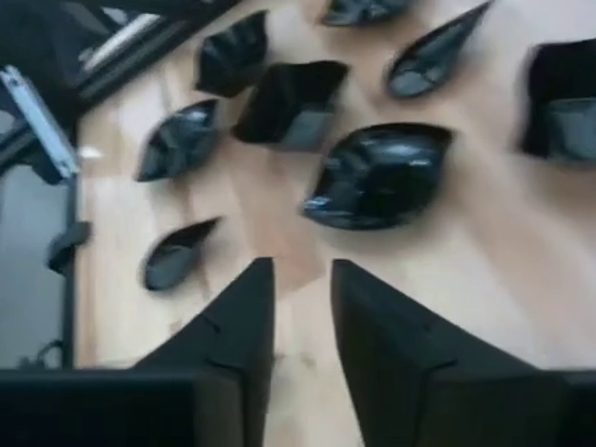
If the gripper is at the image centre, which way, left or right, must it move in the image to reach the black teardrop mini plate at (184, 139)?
left
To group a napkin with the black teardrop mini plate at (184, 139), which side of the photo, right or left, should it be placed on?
left
